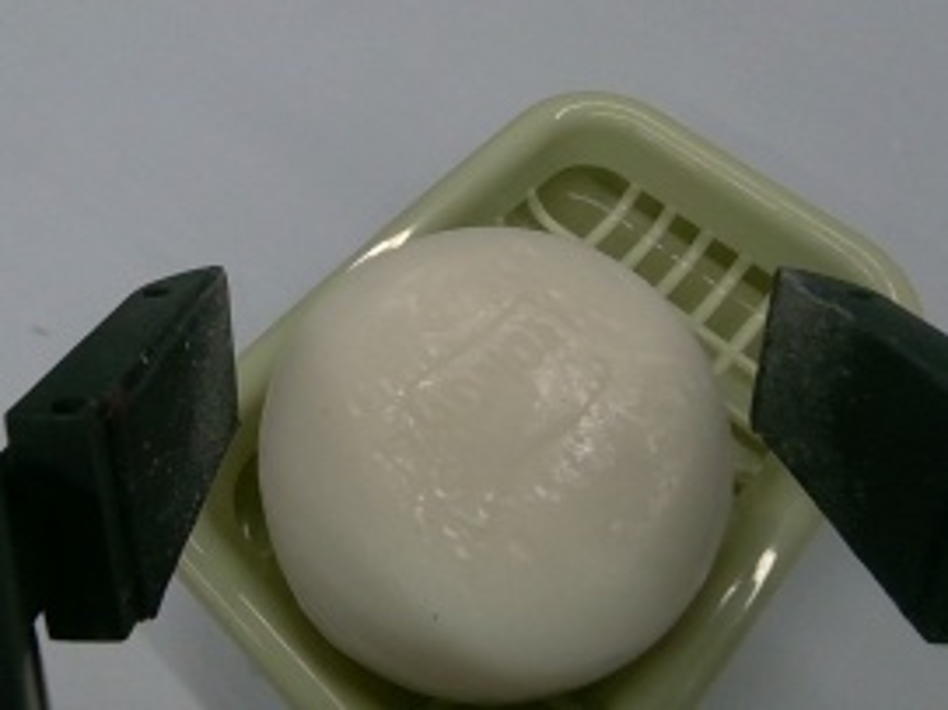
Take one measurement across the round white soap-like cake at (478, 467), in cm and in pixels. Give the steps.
Physical size ≈ 6.3 cm
Edge pixels: (267, 520), (718, 408)
Apparent size = sqrt((718 - 267)^2 + (520 - 408)^2) = 465 px
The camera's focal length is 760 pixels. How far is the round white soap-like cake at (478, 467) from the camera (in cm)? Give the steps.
Depth = focal length * physical size / apparent size = 760 * 6.3 / 465 = 10.3 cm
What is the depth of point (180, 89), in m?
0.203
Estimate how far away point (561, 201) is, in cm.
16.1
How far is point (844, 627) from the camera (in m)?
0.134
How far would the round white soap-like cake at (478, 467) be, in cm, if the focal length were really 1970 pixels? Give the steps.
Depth = focal length * physical size / apparent size = 1970 * 6.3 / 465 = 26.7 cm
